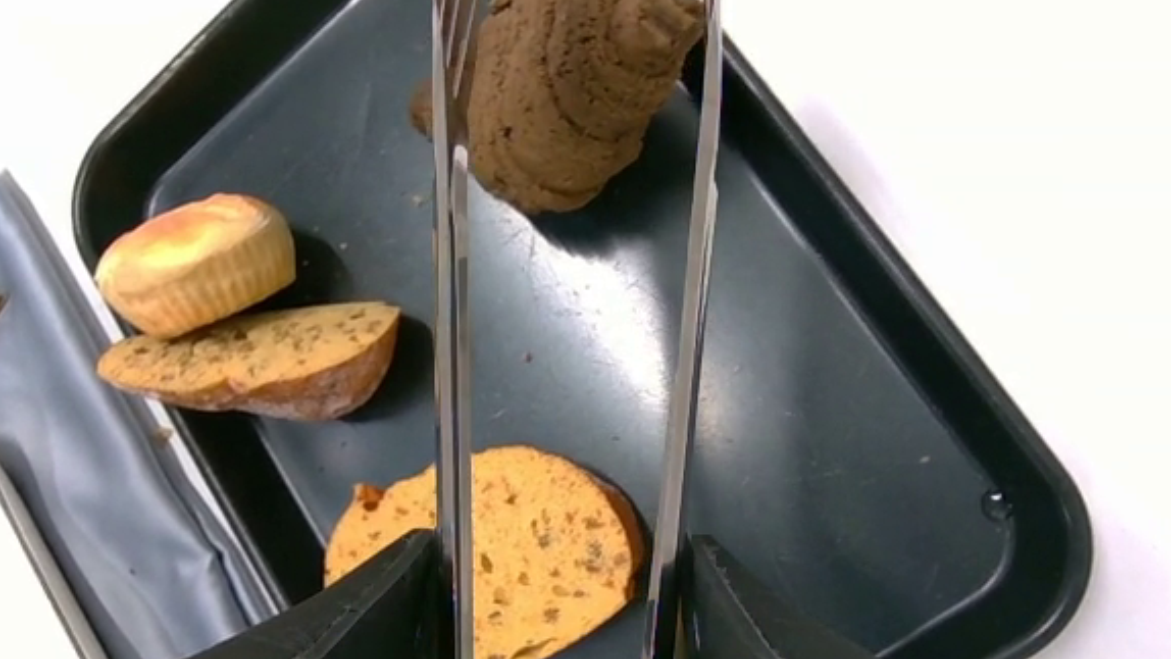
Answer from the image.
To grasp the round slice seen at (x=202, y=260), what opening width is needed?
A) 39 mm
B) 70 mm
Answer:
A)
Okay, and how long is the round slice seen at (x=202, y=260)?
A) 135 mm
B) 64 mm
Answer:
B)
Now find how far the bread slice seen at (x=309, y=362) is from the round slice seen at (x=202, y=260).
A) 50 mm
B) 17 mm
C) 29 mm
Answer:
A)
